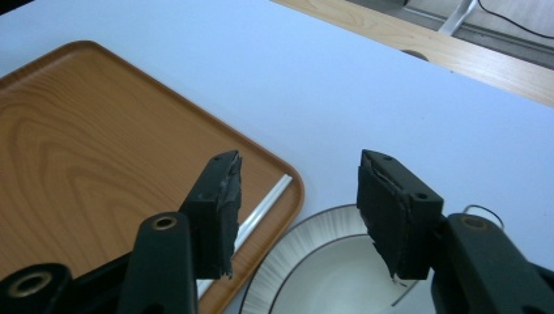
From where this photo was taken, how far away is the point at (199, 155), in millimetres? around 274 mm
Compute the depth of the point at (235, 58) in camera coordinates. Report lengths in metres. around 0.358 m
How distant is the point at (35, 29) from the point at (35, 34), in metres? around 0.014 m
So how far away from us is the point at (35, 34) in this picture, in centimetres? around 40.4 cm
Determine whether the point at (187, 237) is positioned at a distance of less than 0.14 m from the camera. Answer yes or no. yes
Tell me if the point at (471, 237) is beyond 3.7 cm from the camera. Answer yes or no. yes
